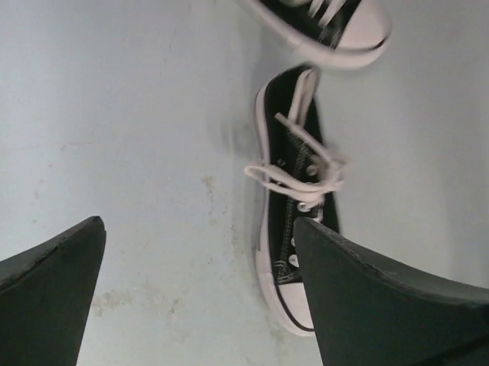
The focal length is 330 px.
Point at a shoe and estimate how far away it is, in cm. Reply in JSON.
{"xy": [298, 173], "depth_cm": 29.6}
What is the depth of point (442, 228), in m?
0.396
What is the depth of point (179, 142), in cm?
32.3
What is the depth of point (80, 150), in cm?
29.9
